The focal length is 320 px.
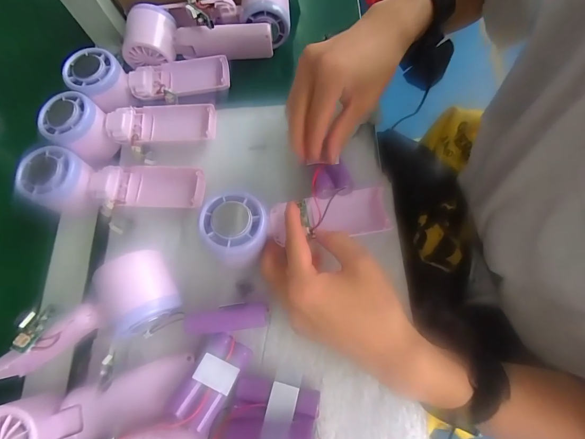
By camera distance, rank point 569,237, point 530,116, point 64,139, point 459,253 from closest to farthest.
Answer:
1. point 569,237
2. point 530,116
3. point 64,139
4. point 459,253

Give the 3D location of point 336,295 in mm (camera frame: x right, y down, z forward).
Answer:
(31, 53, 219)

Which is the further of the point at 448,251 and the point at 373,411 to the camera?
the point at 448,251

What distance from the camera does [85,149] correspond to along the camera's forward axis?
1.049 feet

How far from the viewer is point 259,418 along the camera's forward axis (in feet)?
0.779

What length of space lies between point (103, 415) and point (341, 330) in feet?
0.651

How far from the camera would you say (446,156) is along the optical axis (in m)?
0.383

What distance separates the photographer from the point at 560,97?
223 mm

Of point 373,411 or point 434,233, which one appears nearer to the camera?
point 373,411

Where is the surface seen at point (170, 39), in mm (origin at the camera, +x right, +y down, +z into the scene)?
(-137, -202, 356)

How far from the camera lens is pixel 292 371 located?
26.4 centimetres

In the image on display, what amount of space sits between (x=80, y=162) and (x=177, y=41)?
17.0 cm

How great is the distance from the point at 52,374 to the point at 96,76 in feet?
0.946

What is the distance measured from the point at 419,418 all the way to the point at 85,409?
0.262 meters

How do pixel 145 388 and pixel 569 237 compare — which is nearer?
pixel 569 237

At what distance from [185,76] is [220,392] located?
329 millimetres

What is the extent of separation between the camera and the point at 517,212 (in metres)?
0.251

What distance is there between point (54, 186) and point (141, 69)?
15.7 centimetres

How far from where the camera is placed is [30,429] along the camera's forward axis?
0.229 meters

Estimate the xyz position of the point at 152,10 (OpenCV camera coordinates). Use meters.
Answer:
(-0.153, -0.228, 0.346)

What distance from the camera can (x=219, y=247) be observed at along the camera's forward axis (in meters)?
0.251

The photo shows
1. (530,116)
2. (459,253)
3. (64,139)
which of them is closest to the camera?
(530,116)

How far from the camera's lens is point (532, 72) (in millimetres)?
248
